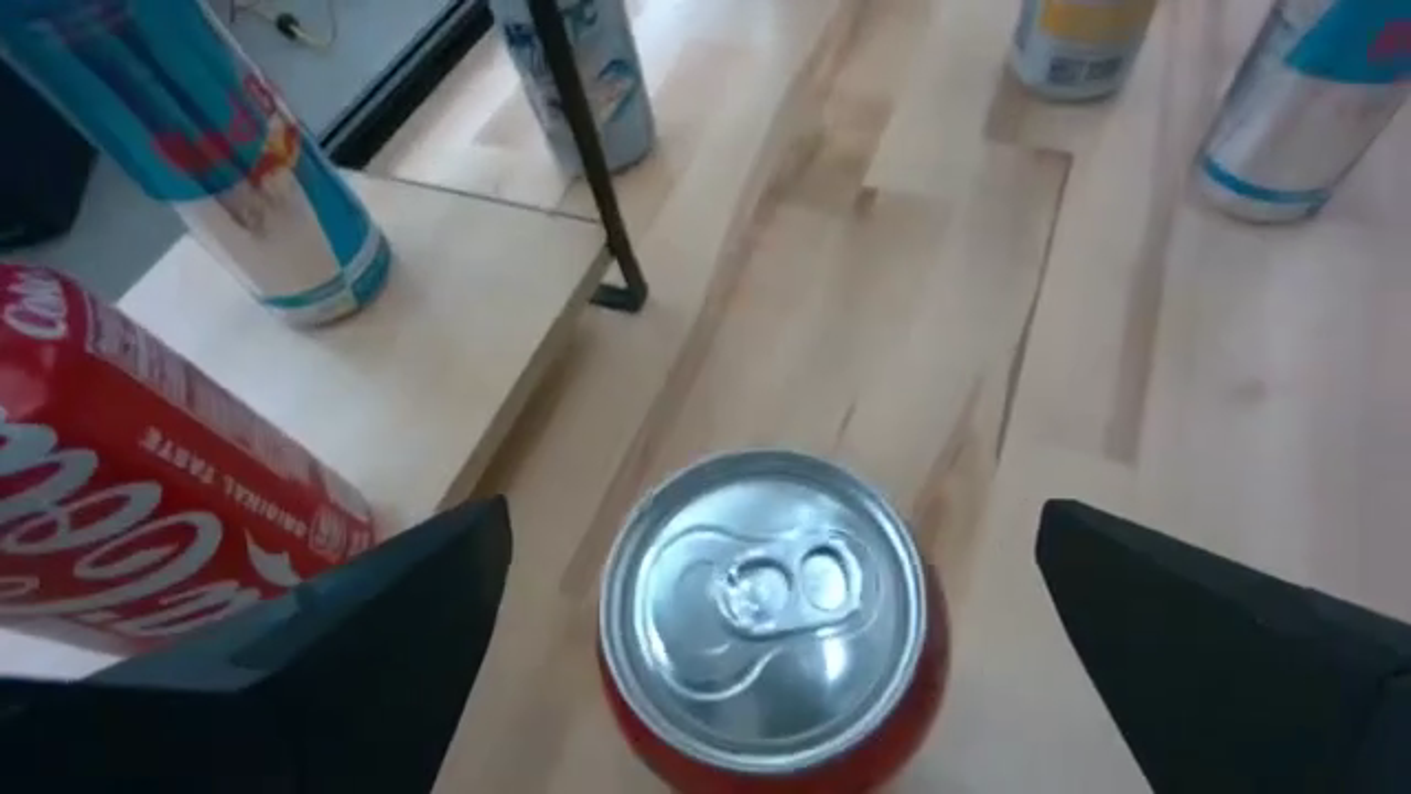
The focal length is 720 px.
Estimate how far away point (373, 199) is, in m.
0.31
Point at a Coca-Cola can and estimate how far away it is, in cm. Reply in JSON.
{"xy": [777, 629], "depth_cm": 11.4}
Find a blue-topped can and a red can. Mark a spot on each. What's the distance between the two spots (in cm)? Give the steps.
Blue-topped can: at (135, 62), depth ≈ 18.8 cm
Red can: at (173, 514), depth ≈ 14.6 cm
Offset in the image plane ≈ 12.1 cm
Depth offset = 18.8 - 14.6 = 4.2 cm
Total distance = √(offset in the image plane² + depth offset²) = √(12.1² + 4.2²) = 12.8 cm
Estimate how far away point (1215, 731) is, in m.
0.07
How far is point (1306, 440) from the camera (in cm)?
24.1
